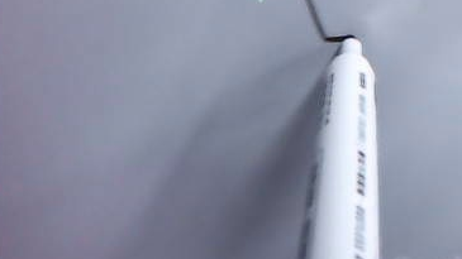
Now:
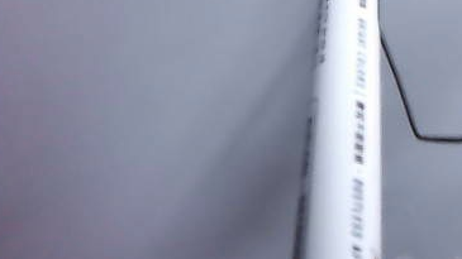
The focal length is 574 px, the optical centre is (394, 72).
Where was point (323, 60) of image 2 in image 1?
moved
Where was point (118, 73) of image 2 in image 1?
out of view
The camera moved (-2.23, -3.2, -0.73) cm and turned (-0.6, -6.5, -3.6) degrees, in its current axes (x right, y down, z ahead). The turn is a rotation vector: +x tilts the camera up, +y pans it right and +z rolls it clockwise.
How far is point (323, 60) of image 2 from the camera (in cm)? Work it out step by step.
Same point in image 1: it moved, so can't triangulate
Estimated depth ≈ 11.5 cm
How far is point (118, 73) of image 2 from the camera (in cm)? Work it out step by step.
Same point in image 1: out of view, so can't triangulate
Estimated depth ≈ 23.3 cm
